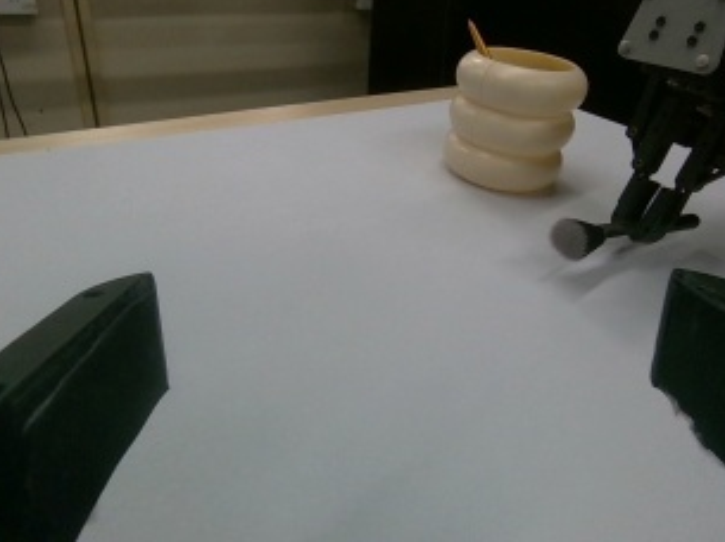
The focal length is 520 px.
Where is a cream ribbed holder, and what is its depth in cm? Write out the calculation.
Location: (521, 89)
Edge pixels: (450, 109), (571, 130)
Span in the image = sqrt((571 - 450)^2 + (130 - 109)^2) = 123 px
True span ≈ 9.7 cm
Depth = focal length * true span / span in the image = 520 * 9.7 / 123 = 41.0 cm
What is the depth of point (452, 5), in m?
1.367
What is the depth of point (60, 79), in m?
1.335
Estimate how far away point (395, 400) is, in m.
0.227
